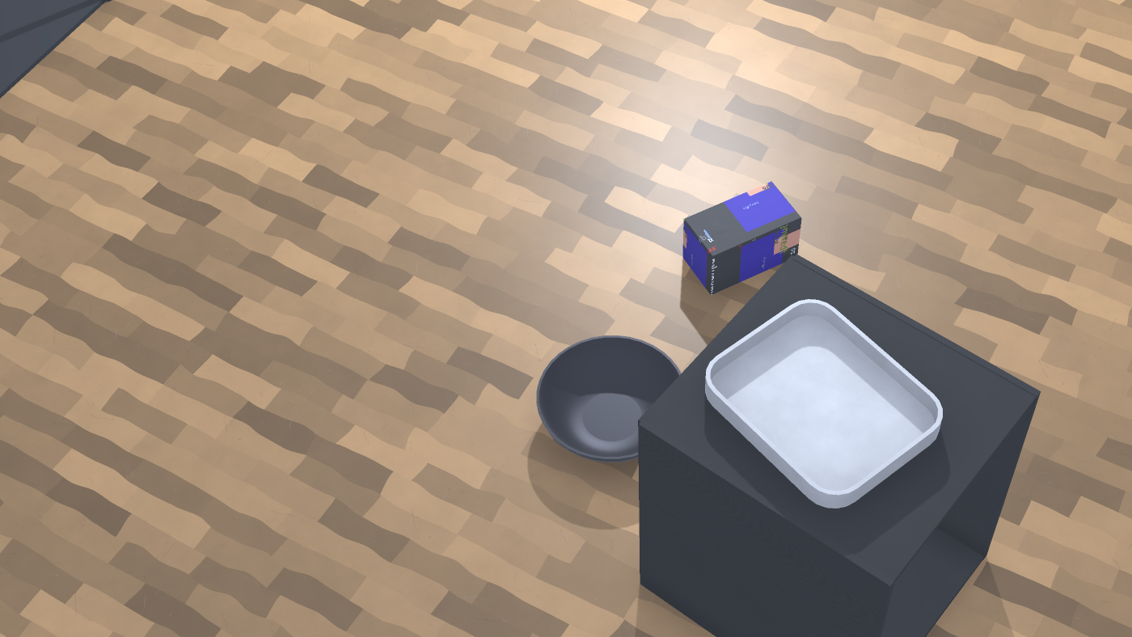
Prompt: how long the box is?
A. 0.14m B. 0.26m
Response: A. 0.14m

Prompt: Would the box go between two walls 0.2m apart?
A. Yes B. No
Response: A. Yes

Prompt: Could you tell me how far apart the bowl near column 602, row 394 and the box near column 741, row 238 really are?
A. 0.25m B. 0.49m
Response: A. 0.25m

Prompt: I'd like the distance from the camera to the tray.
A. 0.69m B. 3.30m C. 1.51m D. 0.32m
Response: C. 1.51m

